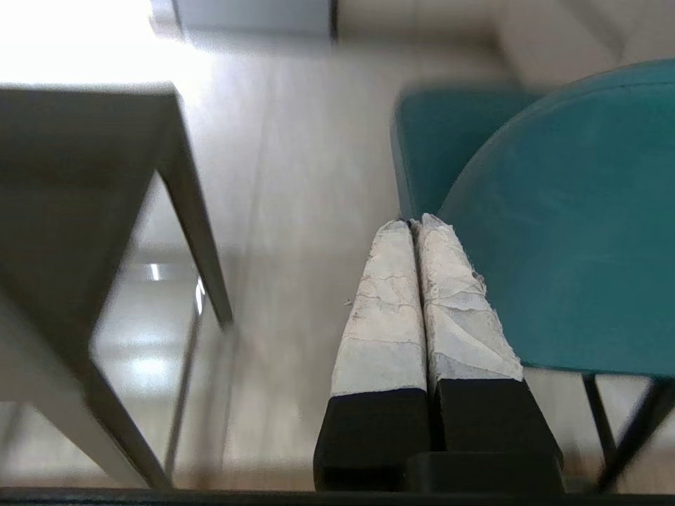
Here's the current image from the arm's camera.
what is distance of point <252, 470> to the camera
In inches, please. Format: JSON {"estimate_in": 32.2}
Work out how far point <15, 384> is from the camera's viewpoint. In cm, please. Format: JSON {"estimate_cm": 31.2}
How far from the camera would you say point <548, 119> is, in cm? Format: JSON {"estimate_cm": 20.5}
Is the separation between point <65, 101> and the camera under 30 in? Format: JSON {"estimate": true}
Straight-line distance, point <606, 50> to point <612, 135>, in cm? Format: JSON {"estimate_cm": 124.5}
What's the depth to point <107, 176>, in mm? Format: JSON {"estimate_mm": 464}
